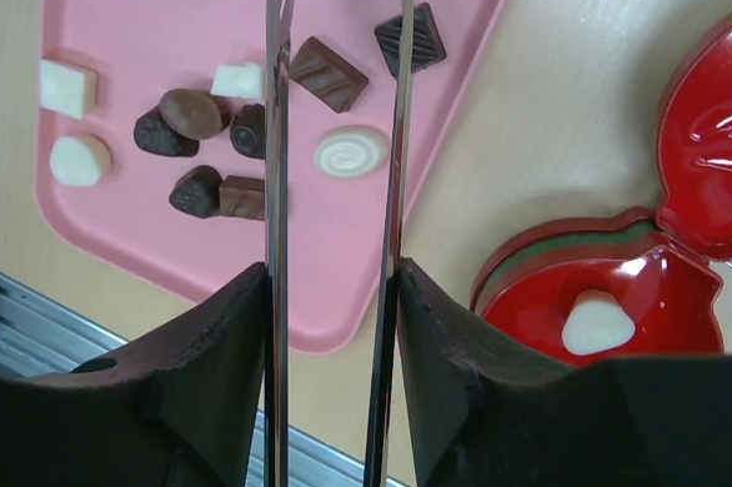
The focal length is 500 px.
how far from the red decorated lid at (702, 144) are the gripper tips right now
around 159 mm
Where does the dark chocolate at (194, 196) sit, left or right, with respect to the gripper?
left
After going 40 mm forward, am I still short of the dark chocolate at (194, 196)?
yep
